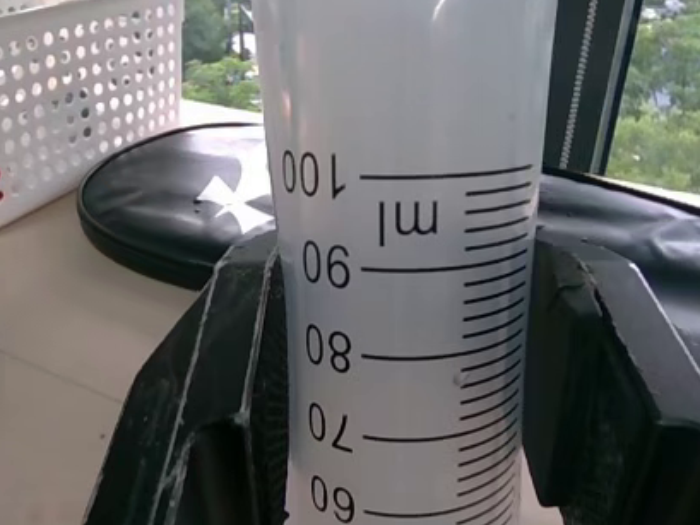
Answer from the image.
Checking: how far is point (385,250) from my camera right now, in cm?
7.5 centimeters from the camera.
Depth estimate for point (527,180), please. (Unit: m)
0.079 meters from the camera.
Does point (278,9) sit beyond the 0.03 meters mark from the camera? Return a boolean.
True
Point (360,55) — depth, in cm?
Around 7.1 centimeters.
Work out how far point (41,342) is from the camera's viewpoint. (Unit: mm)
I'd say 307 millimeters.
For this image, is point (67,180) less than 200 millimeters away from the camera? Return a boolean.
False
